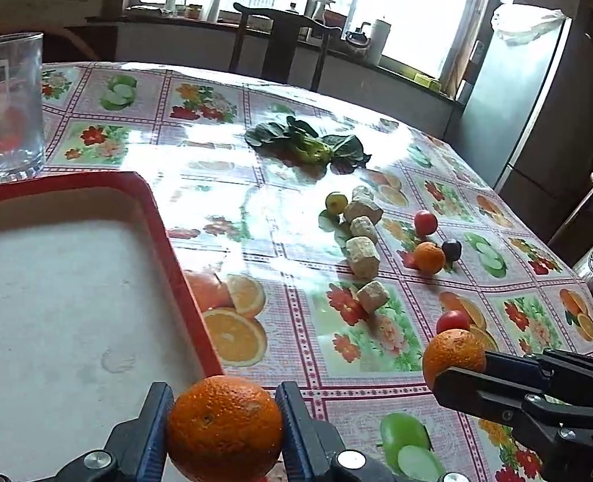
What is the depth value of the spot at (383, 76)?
1652mm

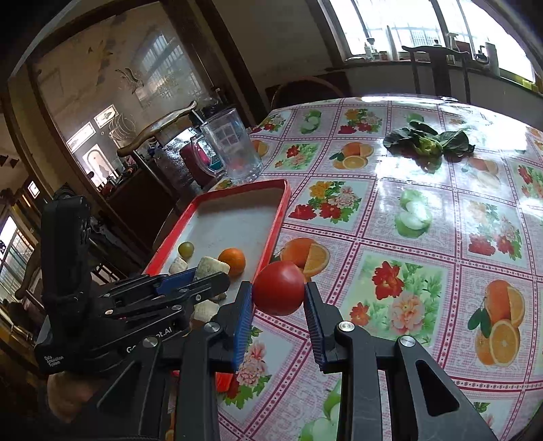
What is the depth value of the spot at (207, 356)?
62mm

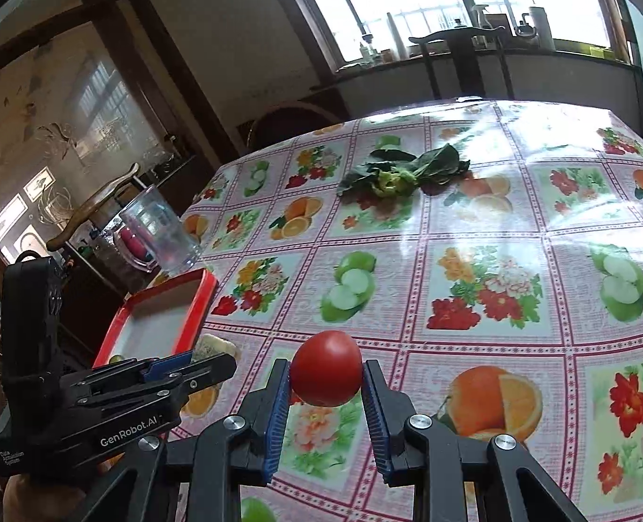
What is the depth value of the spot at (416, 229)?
288mm

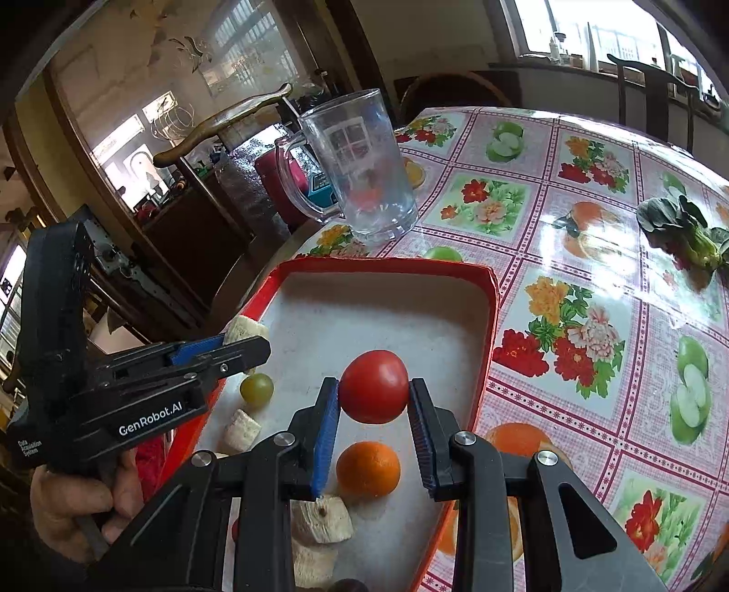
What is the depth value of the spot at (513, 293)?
199mm

